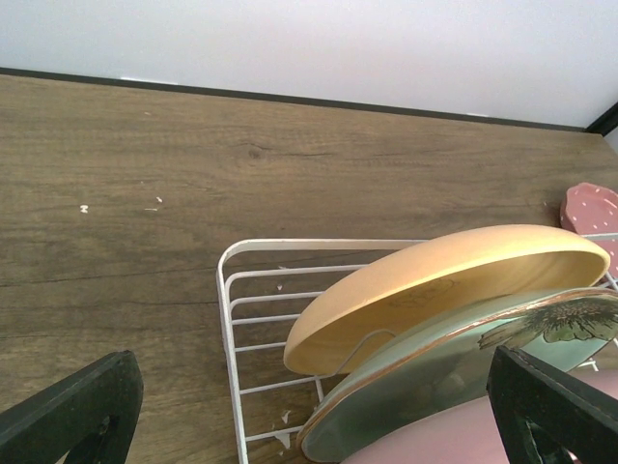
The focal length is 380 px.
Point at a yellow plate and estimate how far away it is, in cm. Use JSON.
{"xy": [436, 275], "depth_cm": 15.6}
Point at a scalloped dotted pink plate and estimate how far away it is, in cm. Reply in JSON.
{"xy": [589, 212], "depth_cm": 55.7}
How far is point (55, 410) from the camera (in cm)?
6.5
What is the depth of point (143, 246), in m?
0.320
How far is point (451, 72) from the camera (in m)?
0.577
